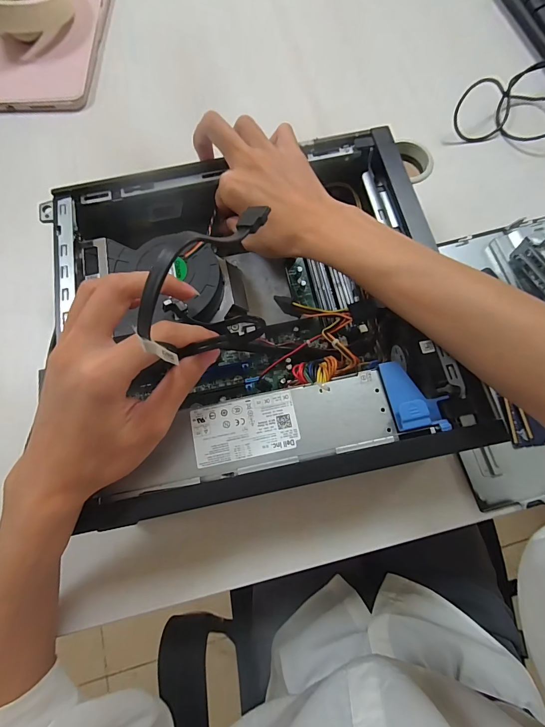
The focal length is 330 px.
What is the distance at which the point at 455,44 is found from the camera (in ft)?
1.529

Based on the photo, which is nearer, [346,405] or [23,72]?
[346,405]

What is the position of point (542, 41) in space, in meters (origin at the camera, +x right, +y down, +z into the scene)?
(0.357, -0.425, 0.441)

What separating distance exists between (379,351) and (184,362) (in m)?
0.197

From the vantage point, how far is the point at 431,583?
0.469 meters

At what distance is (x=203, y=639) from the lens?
1.436 ft

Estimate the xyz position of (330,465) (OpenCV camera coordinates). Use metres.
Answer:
(0.039, 0.069, 0.226)

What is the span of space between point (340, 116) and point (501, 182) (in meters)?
0.221

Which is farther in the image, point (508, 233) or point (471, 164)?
point (471, 164)

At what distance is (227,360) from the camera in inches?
13.24

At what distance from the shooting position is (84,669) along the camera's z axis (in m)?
0.898

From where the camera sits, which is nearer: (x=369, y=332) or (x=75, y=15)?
(x=369, y=332)

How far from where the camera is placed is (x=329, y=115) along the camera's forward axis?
44.4 centimetres

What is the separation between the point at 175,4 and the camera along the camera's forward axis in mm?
498

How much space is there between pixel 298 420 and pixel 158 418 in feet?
0.330

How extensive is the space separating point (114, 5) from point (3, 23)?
155 mm

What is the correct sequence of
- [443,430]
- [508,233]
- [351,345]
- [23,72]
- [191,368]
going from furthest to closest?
[23,72] → [508,233] → [351,345] → [443,430] → [191,368]

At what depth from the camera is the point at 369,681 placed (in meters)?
0.263

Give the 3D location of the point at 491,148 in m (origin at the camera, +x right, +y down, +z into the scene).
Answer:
(0.273, -0.268, 0.415)

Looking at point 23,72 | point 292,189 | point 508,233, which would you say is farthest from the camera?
point 23,72

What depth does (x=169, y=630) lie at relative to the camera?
426mm

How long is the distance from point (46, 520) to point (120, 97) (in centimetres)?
53.0

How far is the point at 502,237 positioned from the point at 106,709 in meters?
0.566
